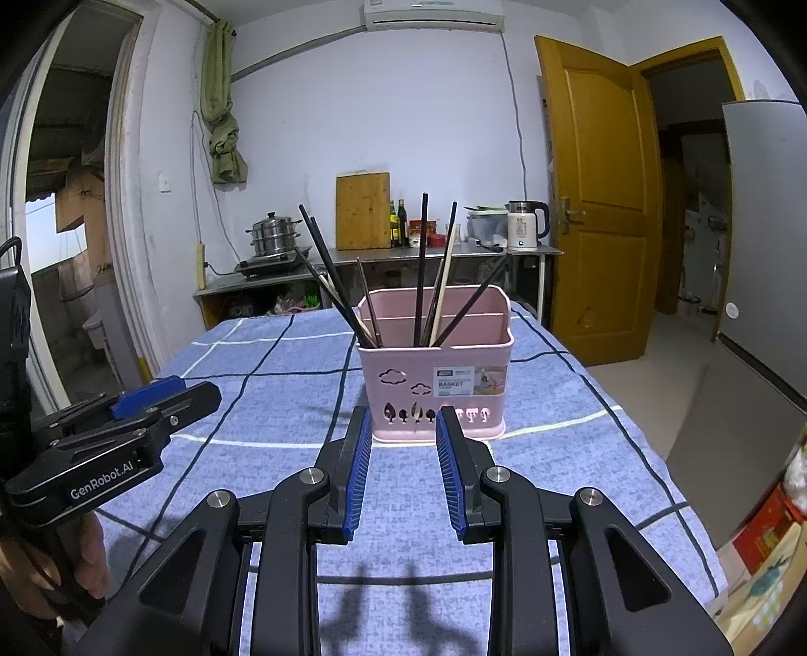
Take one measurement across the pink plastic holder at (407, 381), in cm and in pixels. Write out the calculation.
True size ≈ 13.6 cm
Opposite edges: (361, 366), (508, 362)
Size in pixels = √((508 − 361)² + (366 − 362)²) = 147 px
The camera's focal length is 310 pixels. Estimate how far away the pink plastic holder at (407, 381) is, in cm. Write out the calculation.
Depth = focal length × true size / size in pixels = 310 × 13.6 / 147 = 28.7 cm
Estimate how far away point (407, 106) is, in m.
1.416
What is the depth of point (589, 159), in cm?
118.2
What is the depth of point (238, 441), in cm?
32.4
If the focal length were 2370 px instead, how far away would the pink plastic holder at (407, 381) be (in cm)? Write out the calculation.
Depth = focal length × true size / size in pixels = 2370 × 13.6 / 147 = 219.3 cm
